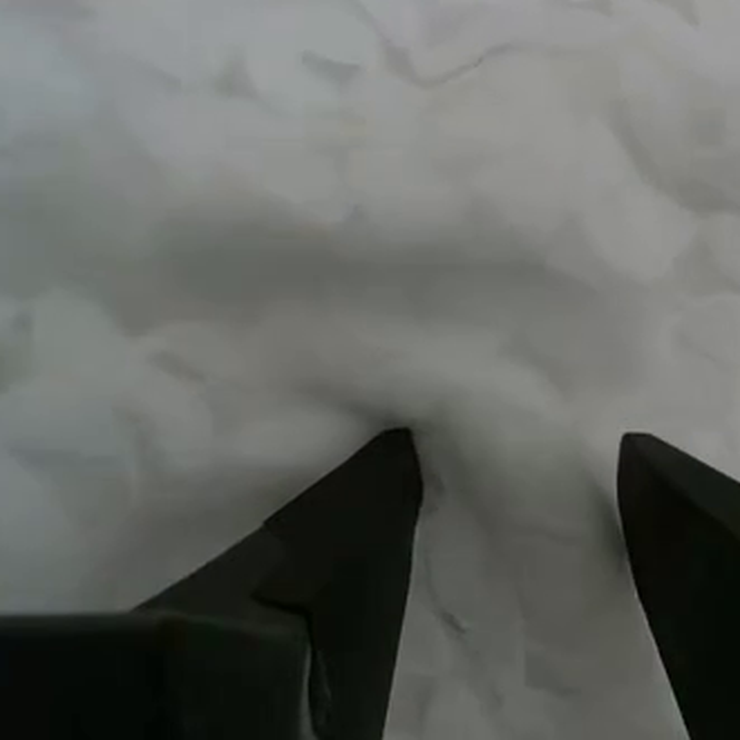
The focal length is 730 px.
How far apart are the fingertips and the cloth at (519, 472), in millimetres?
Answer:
2 millimetres away.
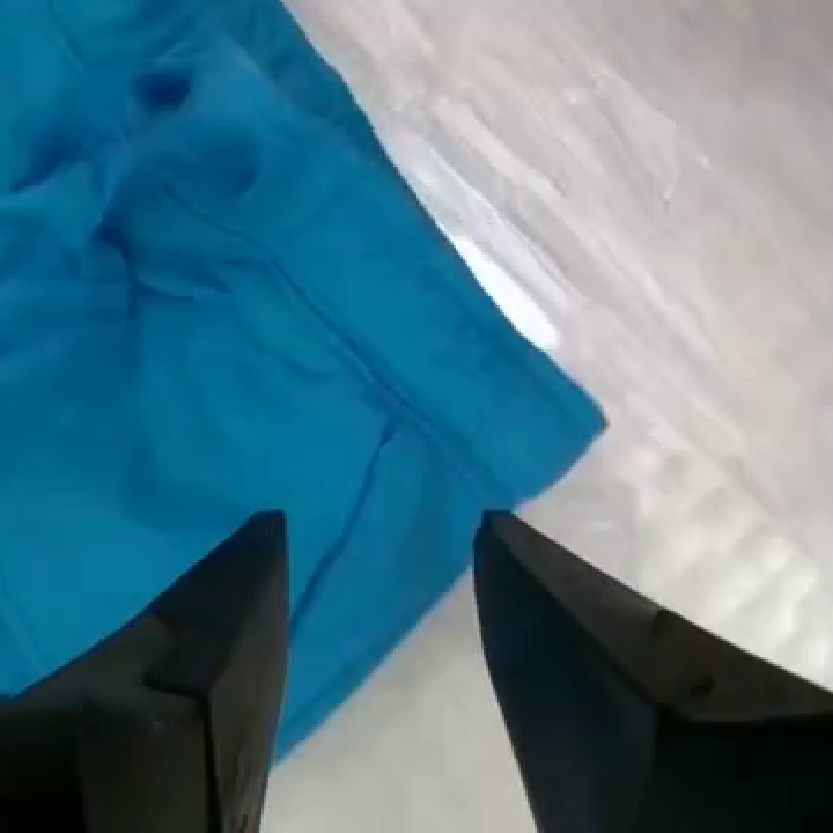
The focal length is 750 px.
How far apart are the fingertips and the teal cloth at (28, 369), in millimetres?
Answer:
129 millimetres away.
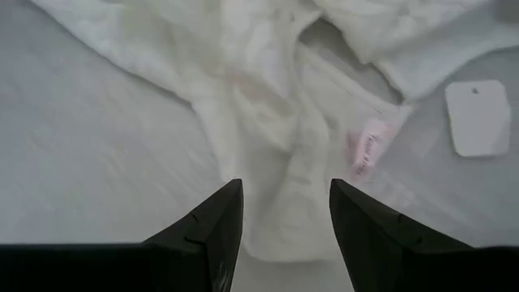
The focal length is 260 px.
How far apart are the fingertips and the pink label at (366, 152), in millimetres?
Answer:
84 millimetres away.
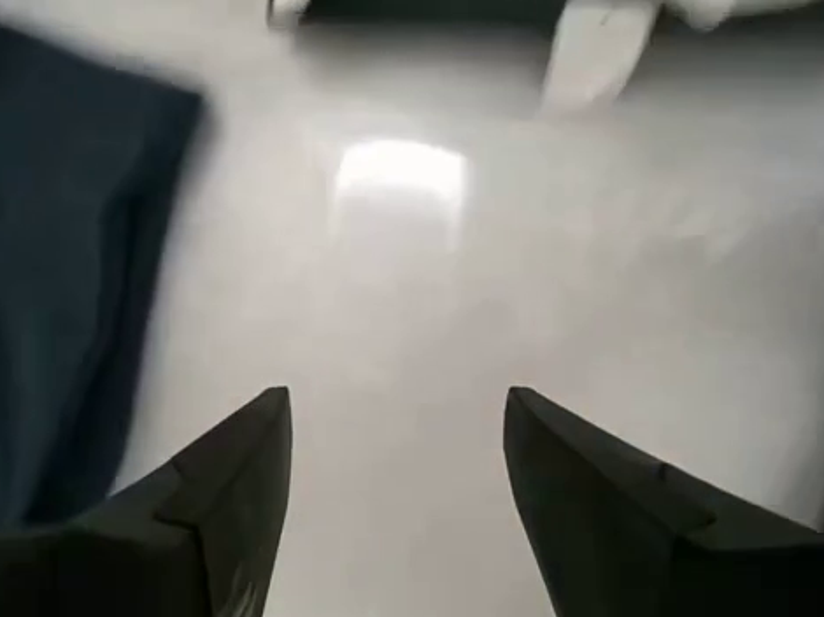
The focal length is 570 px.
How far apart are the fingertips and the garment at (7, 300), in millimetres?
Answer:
299 millimetres away.
